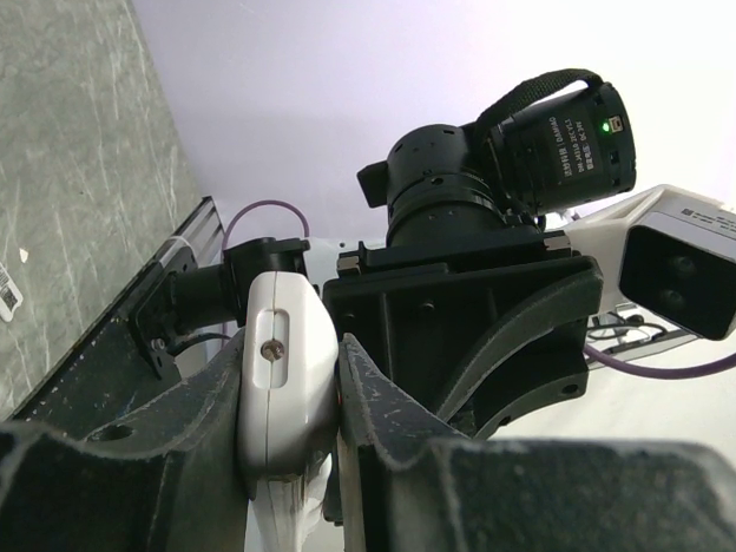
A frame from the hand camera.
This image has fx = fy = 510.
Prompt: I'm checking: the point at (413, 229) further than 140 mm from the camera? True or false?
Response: True.

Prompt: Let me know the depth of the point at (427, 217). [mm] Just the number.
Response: 235

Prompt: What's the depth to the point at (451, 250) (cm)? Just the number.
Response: 20.2

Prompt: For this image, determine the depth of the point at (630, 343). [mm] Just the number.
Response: 755

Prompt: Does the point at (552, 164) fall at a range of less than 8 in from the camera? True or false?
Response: False.

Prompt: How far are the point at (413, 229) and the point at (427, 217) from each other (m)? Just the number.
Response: 0.008

